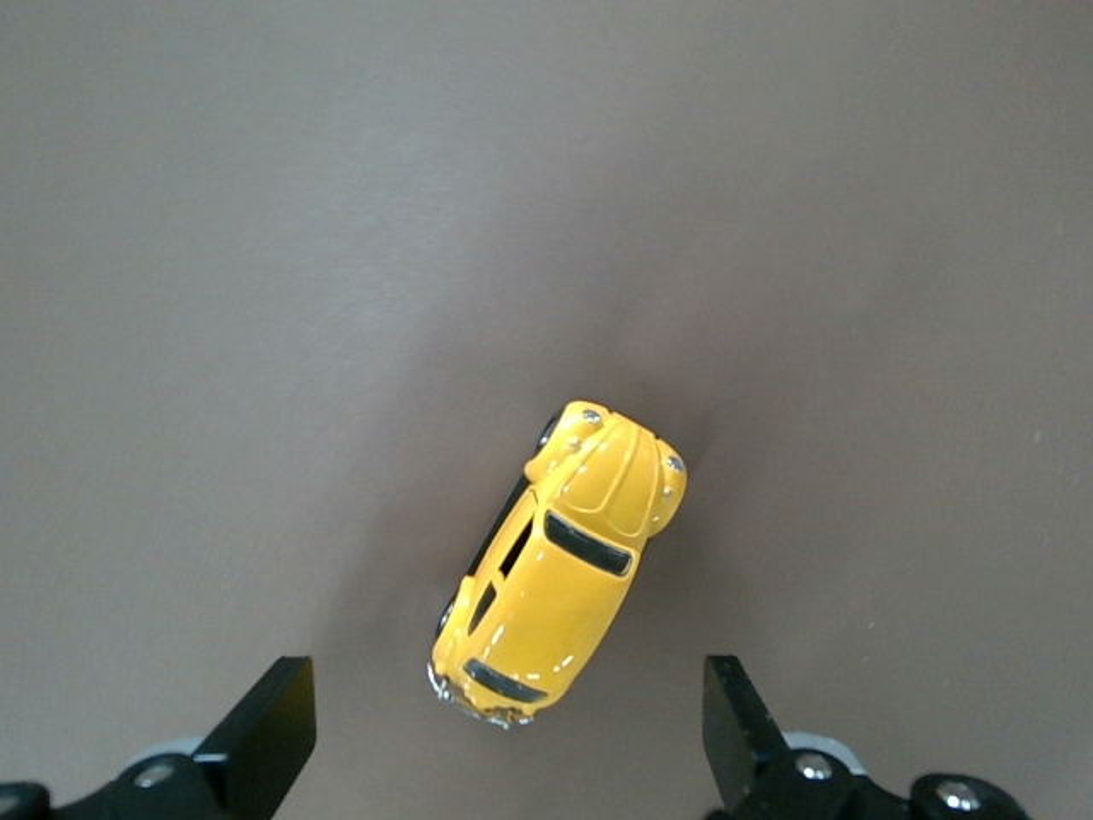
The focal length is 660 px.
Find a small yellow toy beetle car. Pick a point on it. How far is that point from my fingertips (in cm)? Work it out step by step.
Where the fingertips would meet: at (510, 667), depth ≈ 16.4 cm
Small yellow toy beetle car: at (602, 486), depth ≈ 19.7 cm
Ahead = object depth − fingertip depth = 19.7 − 16.4 = 3.3 cm
Right of the fingertips ≈ 2.5 cm
Down from the fingertips ≈ -4.2 cm
Distance = √(ahead² + right² + down²) = √(3.3² + 2.5² + (-4.2)²) = 5.9 cm
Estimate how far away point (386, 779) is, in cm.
23.3
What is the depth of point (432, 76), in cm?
20.3
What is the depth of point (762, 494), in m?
0.232
